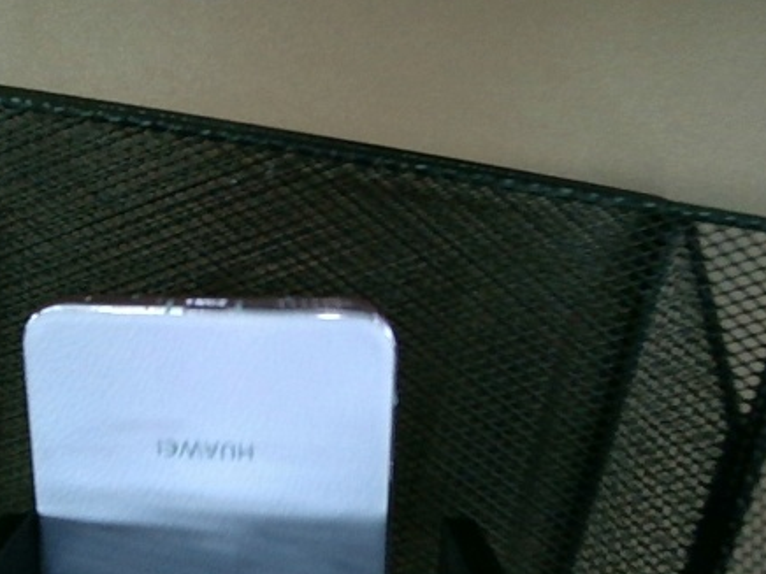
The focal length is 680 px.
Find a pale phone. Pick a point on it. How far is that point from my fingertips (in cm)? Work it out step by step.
Where the fingertips would meet: at (246, 534), depth ≈ 16.4 cm
Pale phone: at (211, 495), depth ≈ 13.3 cm
Ahead = object depth - fingertip depth = 13.3 - 16.4 = -3.1 cm
Right of the fingertips ≈ -0.5 cm
Down from the fingertips ≈ -1.9 cm
Distance = sqrt(ahead^2 + right^2 + down^2) = sqrt((-3.1)^2 + (-0.5)^2 + (-1.9)^2) = 3.7 cm
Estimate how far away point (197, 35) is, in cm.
19.7
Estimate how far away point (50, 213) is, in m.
0.207
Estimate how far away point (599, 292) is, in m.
0.212
